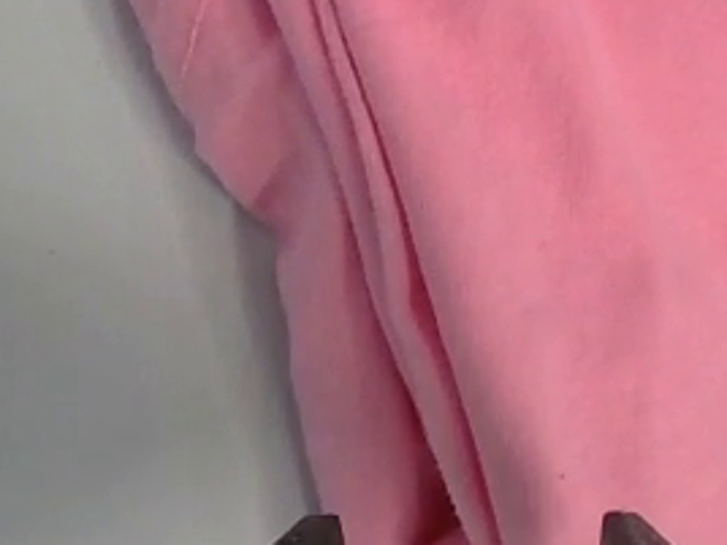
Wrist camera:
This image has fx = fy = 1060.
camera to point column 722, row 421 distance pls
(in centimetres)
About 19.3 cm
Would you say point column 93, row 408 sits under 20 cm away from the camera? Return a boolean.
True
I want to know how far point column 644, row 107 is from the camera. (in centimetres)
About 17.8 cm
